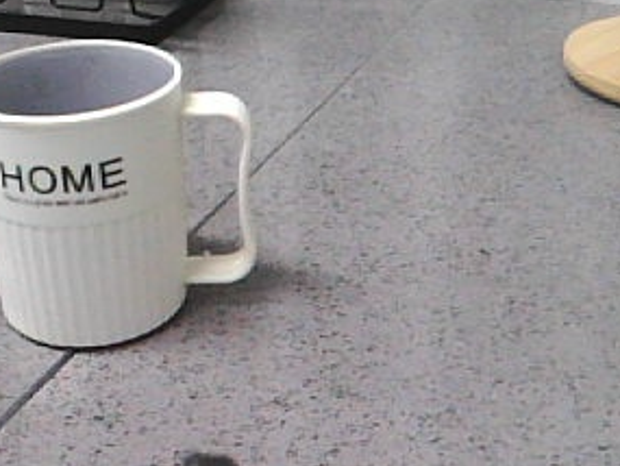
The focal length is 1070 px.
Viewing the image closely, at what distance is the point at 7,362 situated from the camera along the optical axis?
389 mm

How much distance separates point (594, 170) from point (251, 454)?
0.259m

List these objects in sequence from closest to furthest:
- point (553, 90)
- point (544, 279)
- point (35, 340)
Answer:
point (35, 340) < point (544, 279) < point (553, 90)

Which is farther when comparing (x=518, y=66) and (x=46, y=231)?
(x=518, y=66)

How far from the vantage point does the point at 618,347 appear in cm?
40.4

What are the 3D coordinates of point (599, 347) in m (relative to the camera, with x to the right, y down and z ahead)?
(0.103, 0.041, 0.404)

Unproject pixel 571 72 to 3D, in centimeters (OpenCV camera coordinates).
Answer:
(14.3, -8.8, 62.3)

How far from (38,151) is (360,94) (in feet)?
0.957

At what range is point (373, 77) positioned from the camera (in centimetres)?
63.7

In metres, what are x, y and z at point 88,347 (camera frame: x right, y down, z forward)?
(-0.083, 0.043, 0.396)

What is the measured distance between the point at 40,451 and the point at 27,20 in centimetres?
43.9

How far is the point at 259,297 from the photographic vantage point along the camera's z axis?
430 millimetres

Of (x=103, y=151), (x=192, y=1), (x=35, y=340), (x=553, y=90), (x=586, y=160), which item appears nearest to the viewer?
(x=103, y=151)

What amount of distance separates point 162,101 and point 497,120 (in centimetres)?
26.2

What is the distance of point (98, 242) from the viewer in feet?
1.225

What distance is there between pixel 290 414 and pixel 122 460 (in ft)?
0.197

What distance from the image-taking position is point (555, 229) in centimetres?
48.0

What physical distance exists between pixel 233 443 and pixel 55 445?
0.059 m

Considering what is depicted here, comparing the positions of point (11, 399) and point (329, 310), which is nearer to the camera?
point (11, 399)

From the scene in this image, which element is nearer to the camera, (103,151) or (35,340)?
(103,151)

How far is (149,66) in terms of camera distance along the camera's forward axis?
1.319 ft

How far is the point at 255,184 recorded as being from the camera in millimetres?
519

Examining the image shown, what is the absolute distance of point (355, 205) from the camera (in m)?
0.499
